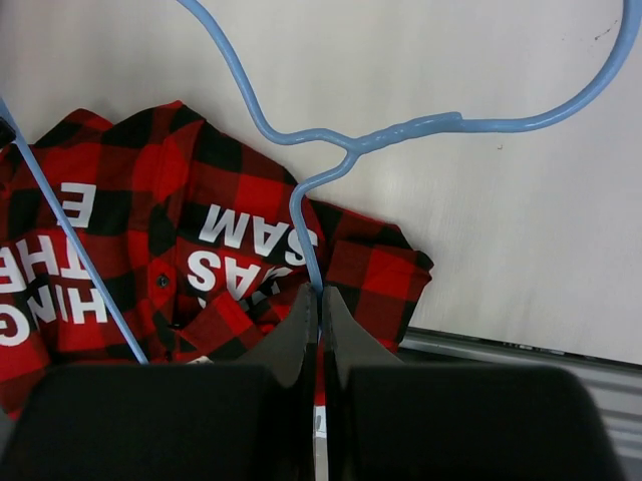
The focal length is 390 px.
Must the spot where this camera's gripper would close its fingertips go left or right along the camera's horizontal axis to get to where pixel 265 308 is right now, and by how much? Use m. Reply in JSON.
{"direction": "left", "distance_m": 0.051}

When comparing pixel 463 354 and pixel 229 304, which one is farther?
pixel 463 354

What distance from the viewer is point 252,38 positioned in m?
0.359

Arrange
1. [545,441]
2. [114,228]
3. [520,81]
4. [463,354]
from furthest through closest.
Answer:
[463,354]
[520,81]
[114,228]
[545,441]

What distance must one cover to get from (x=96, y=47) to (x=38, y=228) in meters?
0.184

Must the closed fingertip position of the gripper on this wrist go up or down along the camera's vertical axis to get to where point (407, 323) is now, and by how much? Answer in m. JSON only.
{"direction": "down", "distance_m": 0.050}

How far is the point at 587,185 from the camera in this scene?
36.7cm

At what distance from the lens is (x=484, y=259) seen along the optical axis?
0.384m

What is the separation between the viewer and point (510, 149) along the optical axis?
1.196 feet

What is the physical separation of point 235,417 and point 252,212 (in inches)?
13.01

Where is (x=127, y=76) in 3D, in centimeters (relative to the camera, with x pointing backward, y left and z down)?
(-37.1, 18.8, -16.1)

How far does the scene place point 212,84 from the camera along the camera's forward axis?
14.50 inches

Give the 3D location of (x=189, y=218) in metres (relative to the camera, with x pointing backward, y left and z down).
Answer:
(-0.339, 0.118, -0.022)

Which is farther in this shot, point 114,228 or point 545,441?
point 114,228

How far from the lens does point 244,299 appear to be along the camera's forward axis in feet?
1.173

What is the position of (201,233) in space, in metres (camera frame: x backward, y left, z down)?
(-0.337, 0.106, -0.009)

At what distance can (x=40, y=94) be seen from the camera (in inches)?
14.92

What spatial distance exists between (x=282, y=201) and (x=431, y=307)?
0.182m

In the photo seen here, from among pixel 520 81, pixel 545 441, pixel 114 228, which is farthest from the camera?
pixel 520 81

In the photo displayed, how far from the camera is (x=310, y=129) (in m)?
0.370

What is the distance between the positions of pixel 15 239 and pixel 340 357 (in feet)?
1.067

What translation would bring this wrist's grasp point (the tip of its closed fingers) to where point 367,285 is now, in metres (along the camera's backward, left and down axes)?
(-0.190, -0.038, 0.015)

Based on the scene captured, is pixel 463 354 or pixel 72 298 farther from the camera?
pixel 463 354

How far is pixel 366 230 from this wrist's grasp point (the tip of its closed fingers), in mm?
225

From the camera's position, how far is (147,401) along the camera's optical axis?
0.033 meters

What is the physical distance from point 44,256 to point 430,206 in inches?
13.43

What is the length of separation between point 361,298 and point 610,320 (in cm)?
26.1
